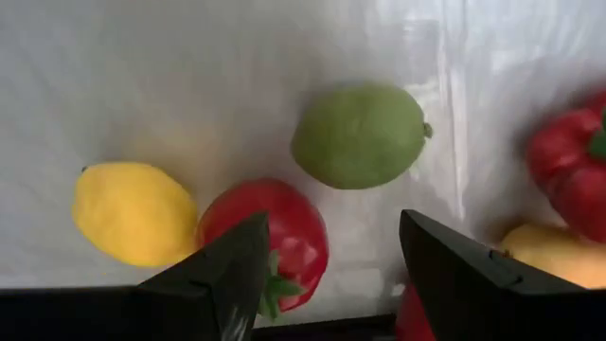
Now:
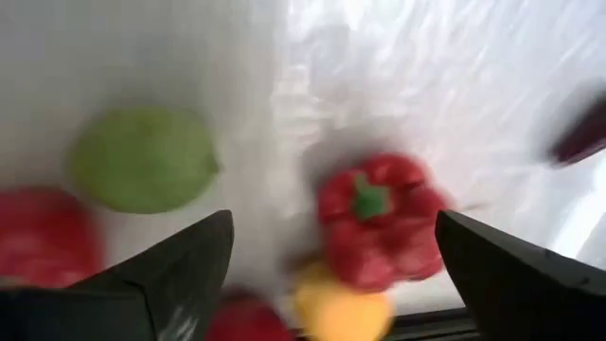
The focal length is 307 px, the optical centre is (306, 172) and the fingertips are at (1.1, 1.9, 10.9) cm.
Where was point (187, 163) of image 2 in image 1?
[405, 130]
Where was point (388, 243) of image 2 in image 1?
out of view
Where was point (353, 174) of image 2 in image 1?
[580, 117]
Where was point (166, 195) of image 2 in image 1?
[385, 166]
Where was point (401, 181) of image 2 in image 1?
out of view
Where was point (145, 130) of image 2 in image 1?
[364, 102]
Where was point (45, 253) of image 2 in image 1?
[290, 233]
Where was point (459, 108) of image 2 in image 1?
out of view
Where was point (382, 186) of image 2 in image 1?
out of view
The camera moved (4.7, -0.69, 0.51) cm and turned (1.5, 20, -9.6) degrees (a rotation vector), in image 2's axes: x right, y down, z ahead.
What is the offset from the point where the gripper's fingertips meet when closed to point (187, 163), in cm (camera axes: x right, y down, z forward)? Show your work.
Same point in image 1: (405, 130)
Lens distortion: small
With the camera's turn undone = (405, 130) rotated by (-1.5, -20, 9.6) degrees = (300, 148)
Parallax in x = 300 - 187 = 113 px
Pixels from centre = 300 - 306 = -6 px
Depth = (focal length * move right - pixels from centre * move ahead) / parallax = (307 * 4.7 - (-6) * 0.51) / 113 = (1442.9 - (-3.06)) / 113 = 1445.96 / 113 = 12.8 cm
Right of the camera = (x - centre x) * depth / focal length = (187 - 306) * 12.8 / 307 = -5.0 cm
Down from the camera = (y - centre y) * depth / focal length = (163 - 172) * 12.8 / 307 = -0.4 cm
From the fingertips = (right, down, depth) - fingertips = (-5.0, -0.4, 12.8) - (1.1, 1.9, 10.9) = (-6.1, -2.3, 1.9) cm
Is that point where the fingertips would close? no
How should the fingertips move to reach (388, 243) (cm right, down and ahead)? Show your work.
Same point in image 1: out of view, so can't triangulate
Depth ≈ 16.0 cm
Right of the camera = (x - centre x) * depth / focal length = (388 - 306) * 16.0 / 307 = 4.3 cm
Down from the camera = (y - centre y) * depth / focal length = (243 - 172) * 16.0 / 307 = 3.7 cm
From the fingertips = (right, down, depth) - fingertips = (4.3, 3.7, 16.0) - (1.1, 1.9, 10.9) = (3.2, 1.8, 5.1) cm
Is that point where the fingertips would close? no
